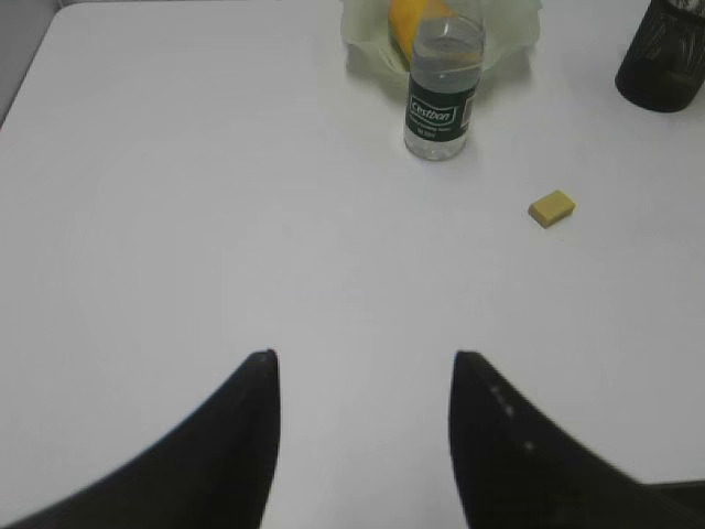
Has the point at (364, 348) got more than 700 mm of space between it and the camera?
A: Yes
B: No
B
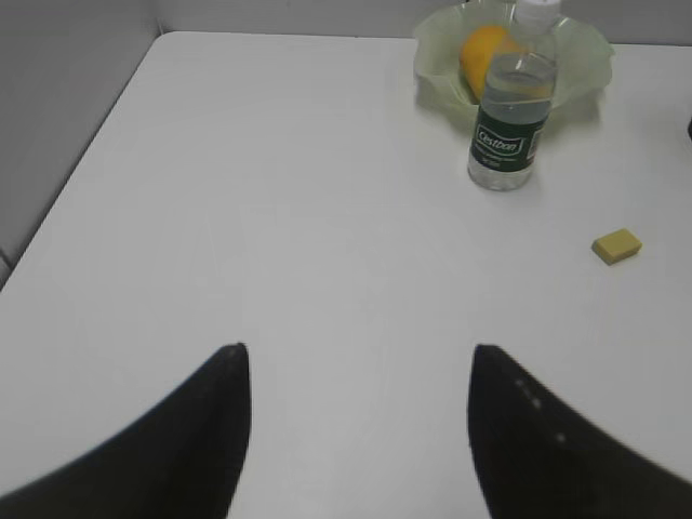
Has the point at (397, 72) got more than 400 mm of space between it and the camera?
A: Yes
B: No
A
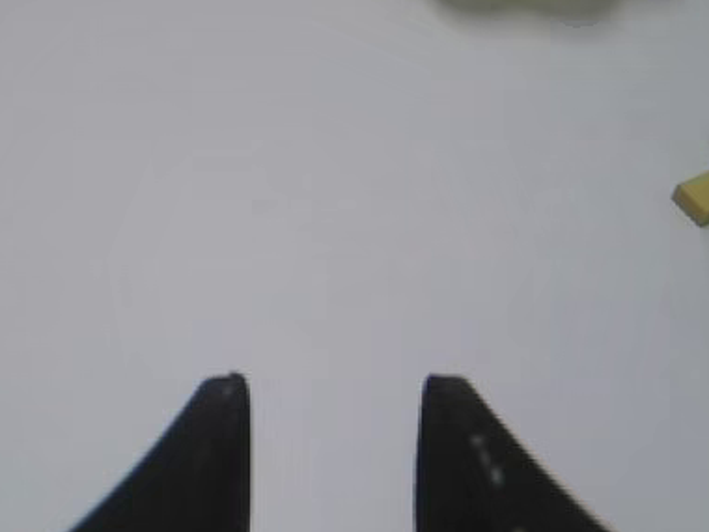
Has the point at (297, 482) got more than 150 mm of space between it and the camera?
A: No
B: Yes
B
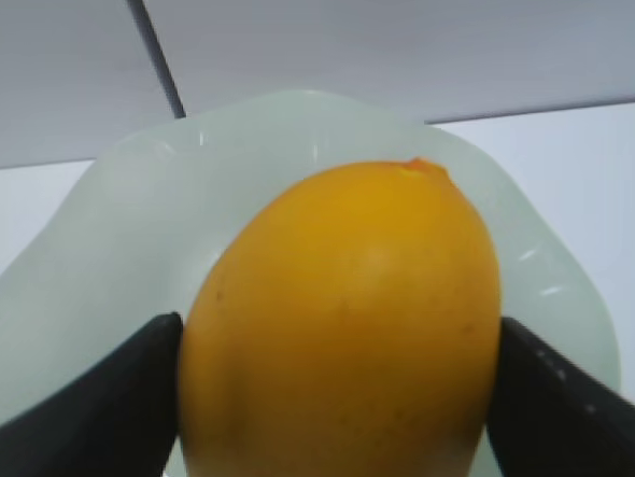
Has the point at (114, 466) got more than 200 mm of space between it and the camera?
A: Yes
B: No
B
